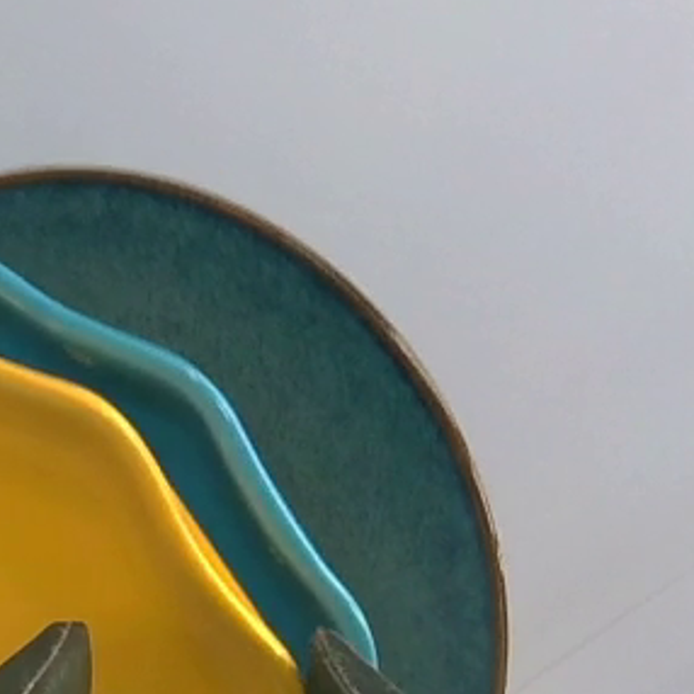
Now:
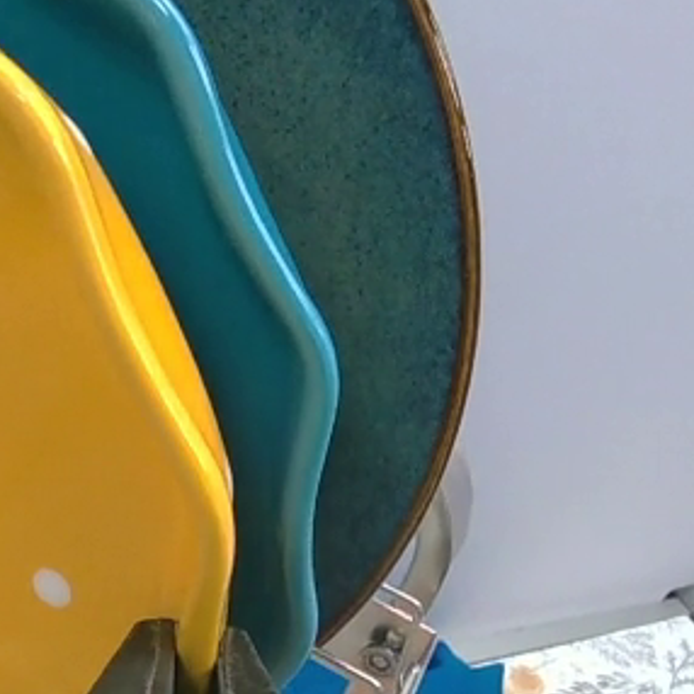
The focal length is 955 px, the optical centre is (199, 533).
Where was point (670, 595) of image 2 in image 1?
out of view
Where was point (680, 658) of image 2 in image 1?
out of view
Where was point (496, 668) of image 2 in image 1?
out of view
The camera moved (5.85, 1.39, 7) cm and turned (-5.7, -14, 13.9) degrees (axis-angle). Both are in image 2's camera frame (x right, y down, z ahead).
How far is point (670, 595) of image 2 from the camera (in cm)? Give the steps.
In image 1: out of view, so can't triangulate
Depth ≈ 88.2 cm
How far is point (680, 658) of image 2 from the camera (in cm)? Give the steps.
In image 1: out of view, so can't triangulate
Depth ≈ 80.2 cm
